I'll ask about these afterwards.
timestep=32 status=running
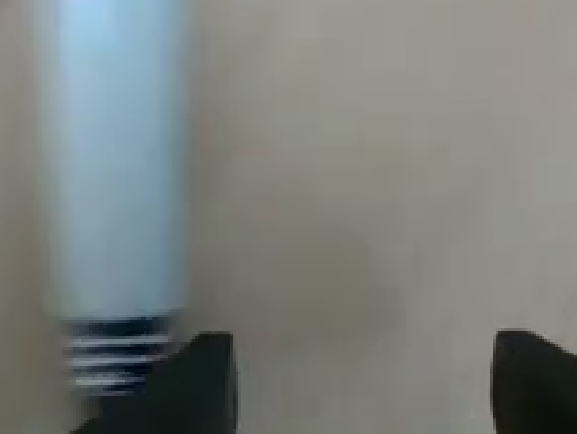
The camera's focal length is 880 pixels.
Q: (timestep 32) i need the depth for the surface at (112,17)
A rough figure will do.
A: 10 cm
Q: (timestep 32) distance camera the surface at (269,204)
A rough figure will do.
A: 11 cm
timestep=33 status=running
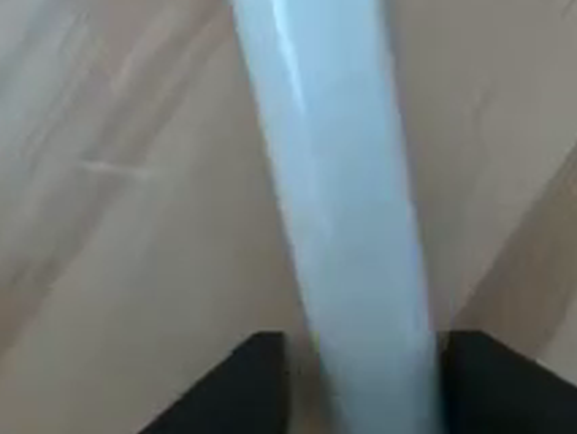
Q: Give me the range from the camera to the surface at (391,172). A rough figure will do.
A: 10 cm
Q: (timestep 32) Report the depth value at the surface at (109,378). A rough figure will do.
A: 10 cm
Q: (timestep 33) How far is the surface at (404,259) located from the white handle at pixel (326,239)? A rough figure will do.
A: 1 cm
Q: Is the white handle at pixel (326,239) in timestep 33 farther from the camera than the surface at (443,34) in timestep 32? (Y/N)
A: N
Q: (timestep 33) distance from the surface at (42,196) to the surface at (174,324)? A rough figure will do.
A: 2 cm
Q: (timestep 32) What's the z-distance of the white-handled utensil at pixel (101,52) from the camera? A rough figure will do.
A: 10 cm
